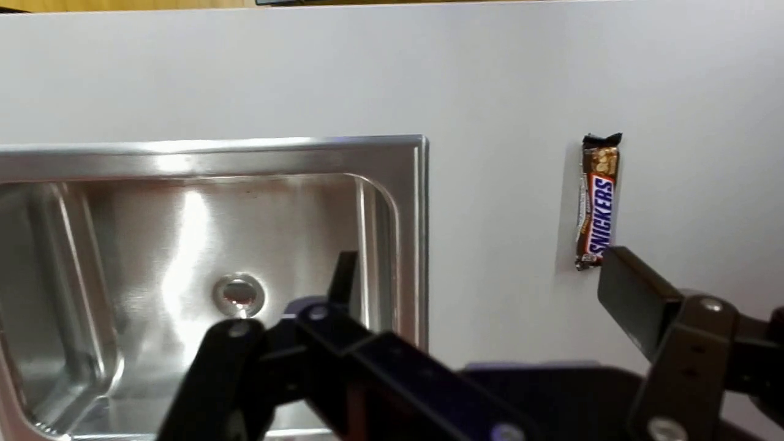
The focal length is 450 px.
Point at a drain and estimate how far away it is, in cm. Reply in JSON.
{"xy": [237, 291], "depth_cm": 58.0}
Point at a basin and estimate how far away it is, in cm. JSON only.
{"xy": [169, 236], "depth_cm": 55.5}
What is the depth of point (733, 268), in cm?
45.1
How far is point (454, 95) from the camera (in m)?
0.402
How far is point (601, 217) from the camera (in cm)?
40.5
